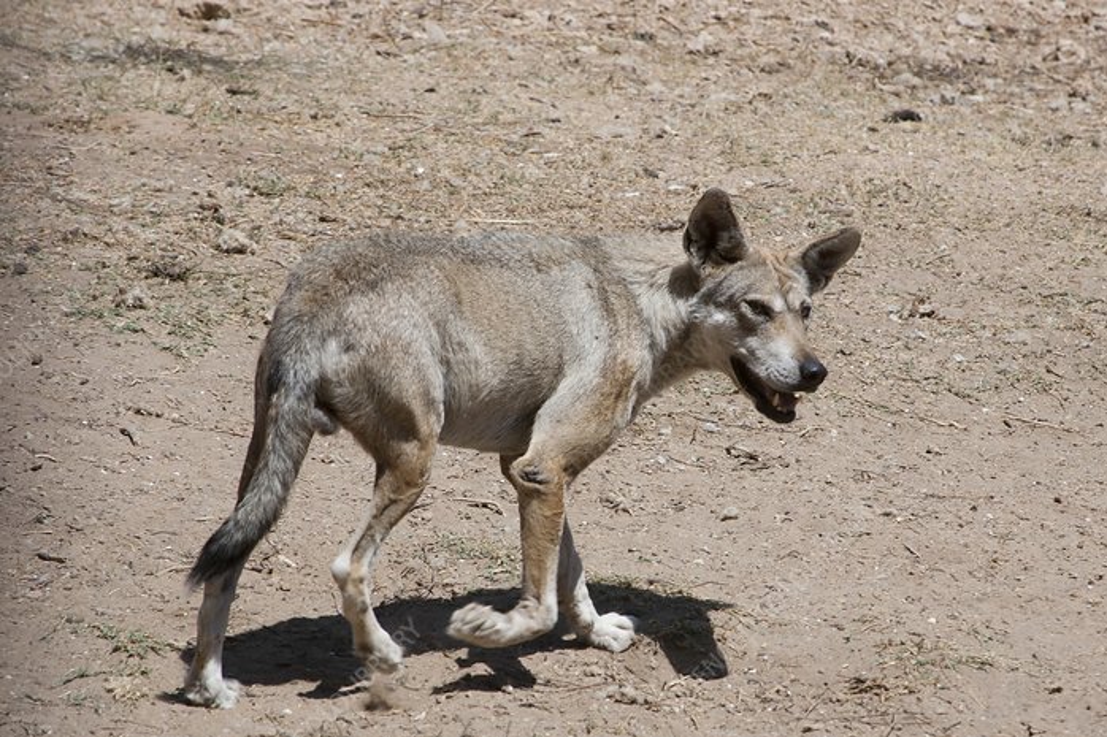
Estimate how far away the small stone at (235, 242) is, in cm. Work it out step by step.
Edge pixels: (214, 245), (255, 245)
Physical size ≈ 29.3 cm
Size in pixels = 255 - 214 = 41 px
Focal length ≈ 3050 px
Distance = focal length × physical size / size in pixels = 3050 × 29.3 / 41 = 2179.6 cm
